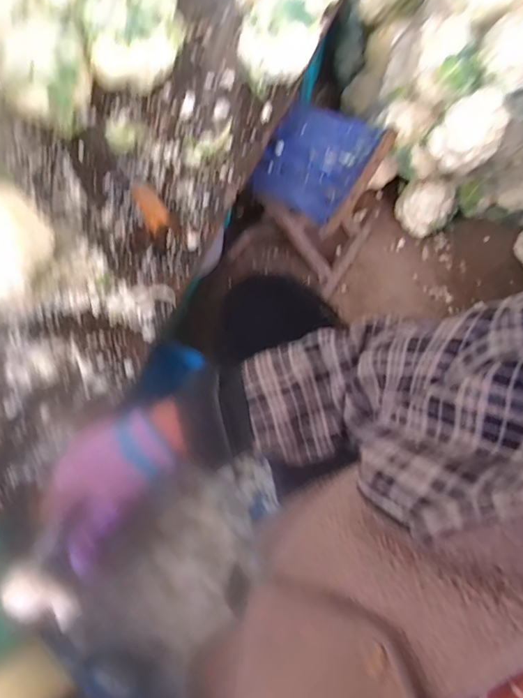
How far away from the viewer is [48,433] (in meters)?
0.567

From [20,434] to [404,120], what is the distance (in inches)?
42.25

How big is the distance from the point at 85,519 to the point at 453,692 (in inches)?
12.19

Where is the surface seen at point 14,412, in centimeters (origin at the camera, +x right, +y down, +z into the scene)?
(-31.0, 8.1, 57.9)

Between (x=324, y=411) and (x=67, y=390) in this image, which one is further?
(x=67, y=390)

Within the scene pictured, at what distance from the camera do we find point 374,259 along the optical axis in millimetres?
1174

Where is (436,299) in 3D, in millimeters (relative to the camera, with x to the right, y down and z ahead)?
(430, -120, 1115)

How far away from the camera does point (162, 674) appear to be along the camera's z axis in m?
0.722

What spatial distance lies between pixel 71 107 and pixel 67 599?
77.1 cm

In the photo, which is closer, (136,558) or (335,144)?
(136,558)

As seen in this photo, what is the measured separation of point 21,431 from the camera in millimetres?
570

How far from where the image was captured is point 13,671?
0.345 meters

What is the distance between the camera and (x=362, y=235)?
1.165 metres

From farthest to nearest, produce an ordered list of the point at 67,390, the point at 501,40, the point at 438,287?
the point at 438,287 > the point at 501,40 > the point at 67,390

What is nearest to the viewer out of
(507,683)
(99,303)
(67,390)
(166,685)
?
(507,683)

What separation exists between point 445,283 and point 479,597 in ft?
3.359

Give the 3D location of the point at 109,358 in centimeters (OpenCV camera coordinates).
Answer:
(-20.3, 1.3, 61.4)

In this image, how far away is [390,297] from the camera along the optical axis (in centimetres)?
117.9

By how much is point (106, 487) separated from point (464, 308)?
39.59 inches

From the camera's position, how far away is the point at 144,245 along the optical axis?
27.48 inches

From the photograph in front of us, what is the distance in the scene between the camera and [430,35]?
95.1 centimetres

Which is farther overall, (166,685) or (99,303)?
(166,685)

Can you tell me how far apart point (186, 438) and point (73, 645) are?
557 mm
